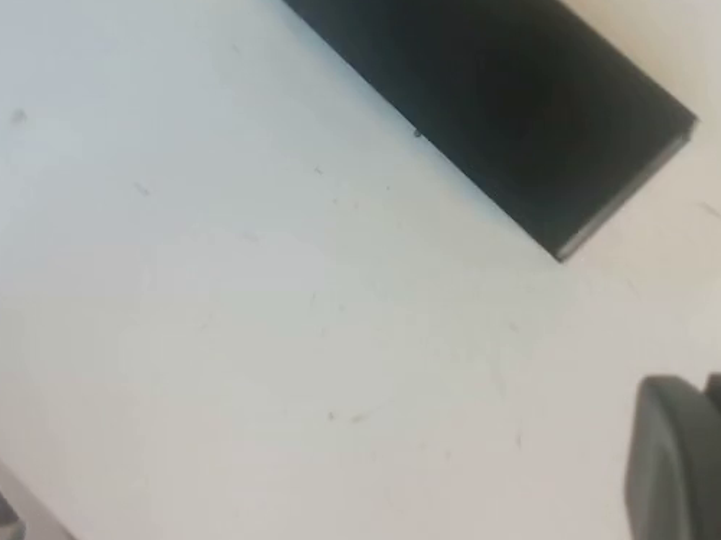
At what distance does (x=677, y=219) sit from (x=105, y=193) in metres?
0.254

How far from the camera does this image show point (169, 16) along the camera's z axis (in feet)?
1.349

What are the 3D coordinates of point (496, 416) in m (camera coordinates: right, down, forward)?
(0.055, 0.060, 0.351)

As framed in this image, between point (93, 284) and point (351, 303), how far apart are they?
127 millimetres

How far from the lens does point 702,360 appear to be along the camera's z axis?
1.095 ft

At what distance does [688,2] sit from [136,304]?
268 mm

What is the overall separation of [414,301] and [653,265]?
0.096m

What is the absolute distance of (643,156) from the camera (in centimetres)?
31.1

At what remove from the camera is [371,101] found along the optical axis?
0.379 metres

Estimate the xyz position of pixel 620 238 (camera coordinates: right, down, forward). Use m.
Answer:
(0.103, -0.013, 0.344)

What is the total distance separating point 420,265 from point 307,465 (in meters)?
0.098

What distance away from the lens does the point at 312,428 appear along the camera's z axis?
372 mm

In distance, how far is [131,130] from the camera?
411 mm

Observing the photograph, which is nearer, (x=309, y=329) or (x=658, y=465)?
(x=658, y=465)

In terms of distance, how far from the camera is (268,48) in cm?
39.5

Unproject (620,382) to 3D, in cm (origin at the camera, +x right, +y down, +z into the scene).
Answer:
(10.2, 4.4, 34.0)

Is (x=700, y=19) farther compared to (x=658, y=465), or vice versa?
(x=700, y=19)

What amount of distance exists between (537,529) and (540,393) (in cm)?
5.3

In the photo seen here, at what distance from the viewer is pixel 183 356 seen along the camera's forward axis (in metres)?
0.392

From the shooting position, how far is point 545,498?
34.4cm
